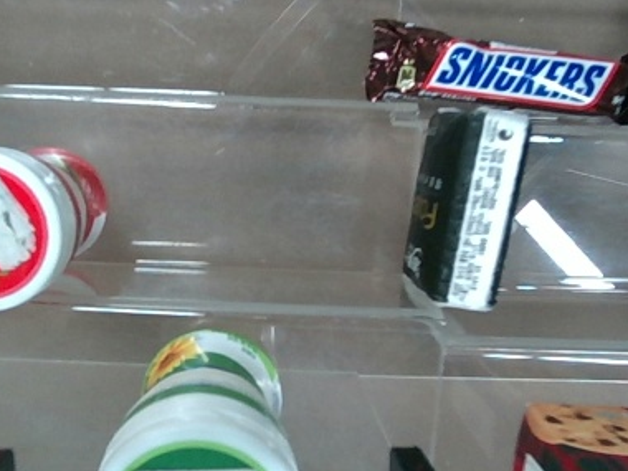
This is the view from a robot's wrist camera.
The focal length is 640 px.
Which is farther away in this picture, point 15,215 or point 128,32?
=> Point 128,32.
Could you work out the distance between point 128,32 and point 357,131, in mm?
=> 144 millimetres.
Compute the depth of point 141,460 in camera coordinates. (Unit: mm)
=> 152 millimetres.
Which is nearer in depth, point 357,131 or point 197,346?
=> Point 197,346.
